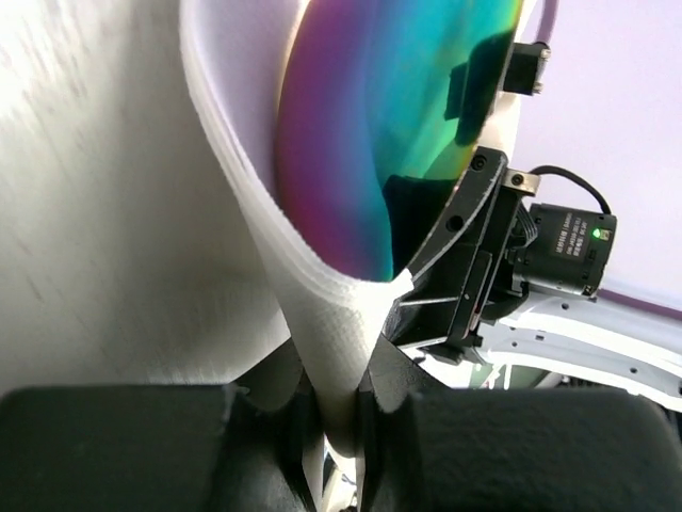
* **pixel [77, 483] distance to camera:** 30mm
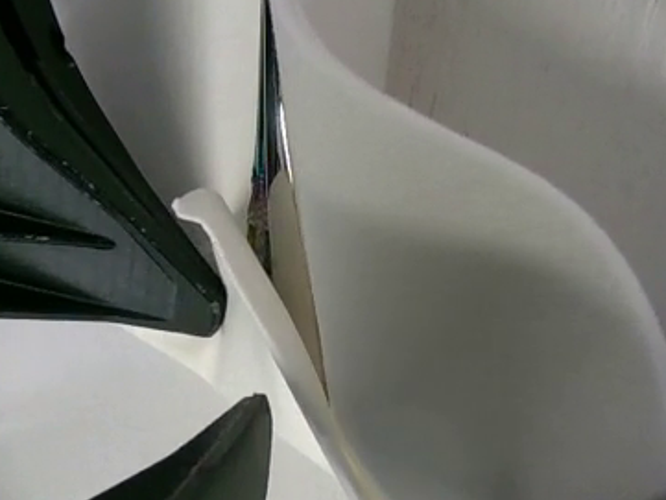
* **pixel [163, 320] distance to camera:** 201mm
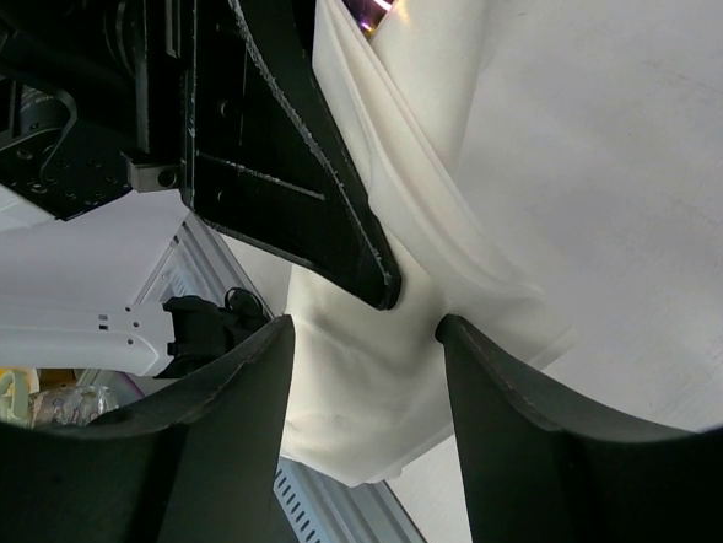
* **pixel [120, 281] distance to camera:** 809mm
